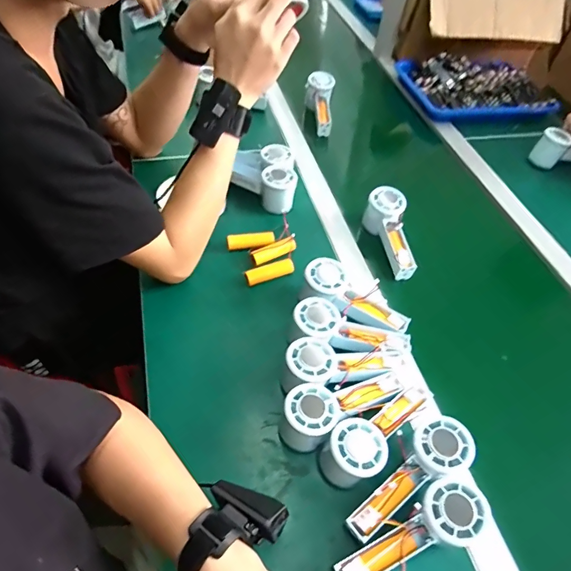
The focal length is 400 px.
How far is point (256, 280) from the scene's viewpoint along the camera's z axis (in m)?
0.579

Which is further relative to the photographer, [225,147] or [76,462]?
[225,147]

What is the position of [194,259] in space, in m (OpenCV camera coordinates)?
(-0.125, -0.033, 0.550)

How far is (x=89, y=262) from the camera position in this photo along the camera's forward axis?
18.61 inches

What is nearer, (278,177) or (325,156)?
(278,177)

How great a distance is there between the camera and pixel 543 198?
871 mm

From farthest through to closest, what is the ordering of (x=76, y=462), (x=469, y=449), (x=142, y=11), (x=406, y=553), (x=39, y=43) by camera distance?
(x=142, y=11), (x=39, y=43), (x=469, y=449), (x=406, y=553), (x=76, y=462)

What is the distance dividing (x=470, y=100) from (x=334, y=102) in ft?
3.104

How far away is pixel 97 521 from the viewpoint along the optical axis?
538 millimetres

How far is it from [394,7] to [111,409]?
1171 mm

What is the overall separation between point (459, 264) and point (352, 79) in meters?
1.090

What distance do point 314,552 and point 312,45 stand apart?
1821 millimetres

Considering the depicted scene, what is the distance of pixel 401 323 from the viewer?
0.521 meters

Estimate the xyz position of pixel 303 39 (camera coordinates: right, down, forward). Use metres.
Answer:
(0.073, -0.986, 1.714)

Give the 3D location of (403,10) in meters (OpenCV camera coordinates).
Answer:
(0.296, -0.683, 1.069)

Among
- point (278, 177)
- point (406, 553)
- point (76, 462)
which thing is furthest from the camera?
point (278, 177)

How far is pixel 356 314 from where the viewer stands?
0.511 metres

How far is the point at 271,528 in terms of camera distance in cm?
32.3

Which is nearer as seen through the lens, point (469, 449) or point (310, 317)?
point (469, 449)

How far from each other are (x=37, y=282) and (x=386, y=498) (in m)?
0.495

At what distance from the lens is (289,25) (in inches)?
19.49

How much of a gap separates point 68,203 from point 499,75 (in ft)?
3.490

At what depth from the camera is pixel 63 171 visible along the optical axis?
1.323 feet
